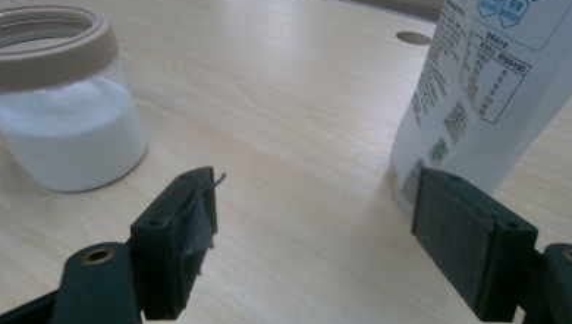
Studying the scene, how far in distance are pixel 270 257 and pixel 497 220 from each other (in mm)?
126

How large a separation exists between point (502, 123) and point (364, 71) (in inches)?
9.18

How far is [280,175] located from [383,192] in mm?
71

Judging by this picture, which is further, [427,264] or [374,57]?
[374,57]

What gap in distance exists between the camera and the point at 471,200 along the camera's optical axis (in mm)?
78

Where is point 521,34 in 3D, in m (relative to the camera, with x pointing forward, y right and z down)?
(0.115, 0.085, -0.046)

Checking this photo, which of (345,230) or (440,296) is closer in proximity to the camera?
(440,296)

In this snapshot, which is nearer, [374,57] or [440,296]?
[440,296]

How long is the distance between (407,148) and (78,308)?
0.184m

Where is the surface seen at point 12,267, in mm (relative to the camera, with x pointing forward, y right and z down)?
(167, -145, 56)

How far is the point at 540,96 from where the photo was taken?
0.117 metres

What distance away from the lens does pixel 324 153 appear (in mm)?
244

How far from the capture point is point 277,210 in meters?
0.201

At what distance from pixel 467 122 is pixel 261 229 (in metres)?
0.122

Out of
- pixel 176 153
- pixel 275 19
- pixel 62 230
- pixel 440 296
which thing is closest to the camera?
pixel 440 296

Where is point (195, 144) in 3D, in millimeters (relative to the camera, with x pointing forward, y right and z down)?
(247, -70, -14)

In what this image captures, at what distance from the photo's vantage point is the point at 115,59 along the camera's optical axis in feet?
0.602

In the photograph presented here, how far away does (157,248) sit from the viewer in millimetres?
64

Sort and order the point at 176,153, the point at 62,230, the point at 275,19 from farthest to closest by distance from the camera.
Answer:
1. the point at 275,19
2. the point at 176,153
3. the point at 62,230

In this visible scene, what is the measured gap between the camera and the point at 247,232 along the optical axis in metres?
0.188

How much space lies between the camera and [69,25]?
0.192m

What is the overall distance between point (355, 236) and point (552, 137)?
0.219 m

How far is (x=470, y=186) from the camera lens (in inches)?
3.39
